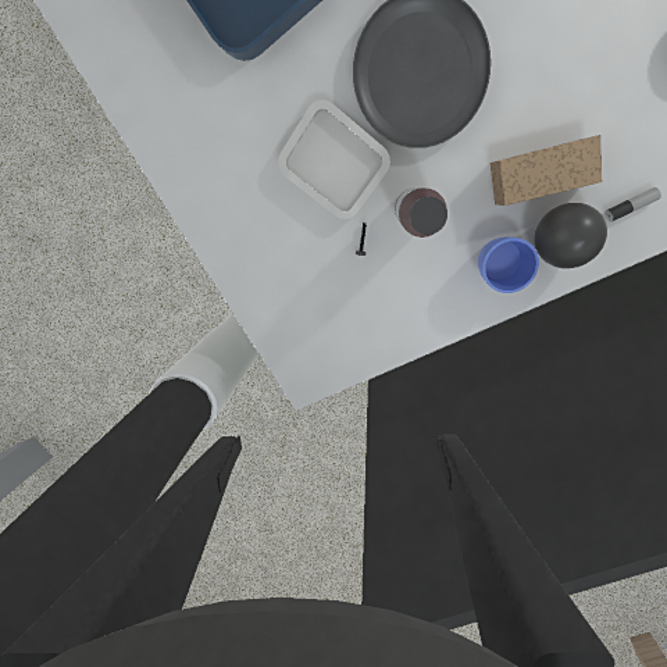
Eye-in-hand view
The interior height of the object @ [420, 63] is 11 millimeters.
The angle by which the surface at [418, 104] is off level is 0°.
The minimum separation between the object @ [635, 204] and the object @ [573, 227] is 24 millimeters.
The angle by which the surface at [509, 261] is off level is 0°.
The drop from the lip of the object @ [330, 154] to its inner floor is 10 millimeters.
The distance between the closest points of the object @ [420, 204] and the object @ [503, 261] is 64 millimeters.
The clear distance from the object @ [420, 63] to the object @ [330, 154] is 7 millimeters.
